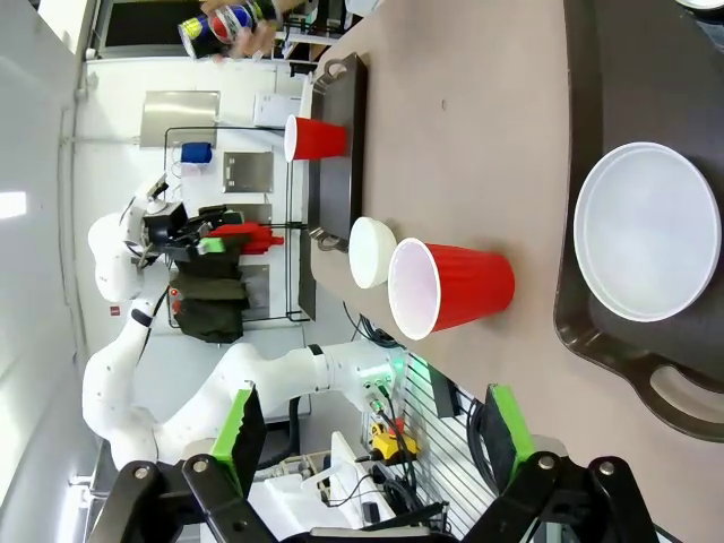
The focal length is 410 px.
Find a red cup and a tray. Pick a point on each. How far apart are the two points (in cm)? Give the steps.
Red cup: pixel (444, 287), depth: about 35.0 cm
Tray: pixel (341, 89), depth: about 82.1 cm
Offset in the image plane: about 43.2 cm
Depth offset = 82.1 - 35.0 = 47.1 cm
Total distance = sqrt(offset in the image plane^2 + depth offset^2) = sqrt(43.2^2 + 47.1^2) = 63.9 cm
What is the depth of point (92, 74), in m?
2.79
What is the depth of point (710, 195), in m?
0.17
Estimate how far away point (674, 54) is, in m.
0.21
